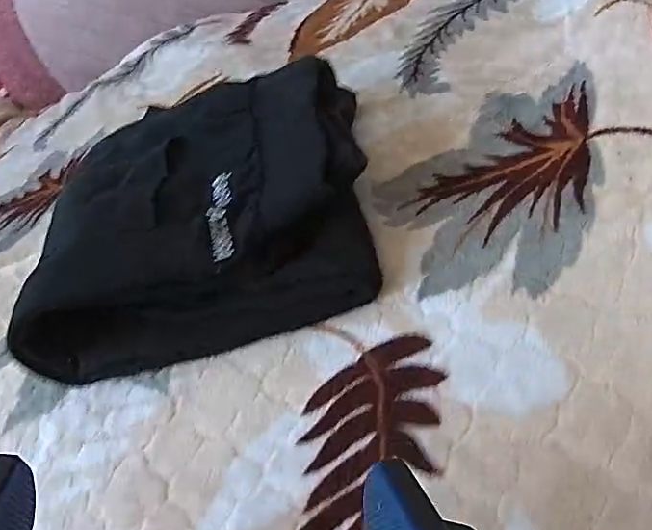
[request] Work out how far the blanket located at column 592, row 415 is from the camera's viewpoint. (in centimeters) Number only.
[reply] 18.5
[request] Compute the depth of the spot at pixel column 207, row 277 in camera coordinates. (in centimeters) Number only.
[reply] 25.3
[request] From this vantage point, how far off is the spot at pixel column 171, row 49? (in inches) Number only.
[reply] 22.1
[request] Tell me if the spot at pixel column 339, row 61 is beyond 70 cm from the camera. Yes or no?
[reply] no
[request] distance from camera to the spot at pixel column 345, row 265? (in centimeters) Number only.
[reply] 25.5
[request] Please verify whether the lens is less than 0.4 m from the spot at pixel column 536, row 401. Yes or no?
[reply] yes
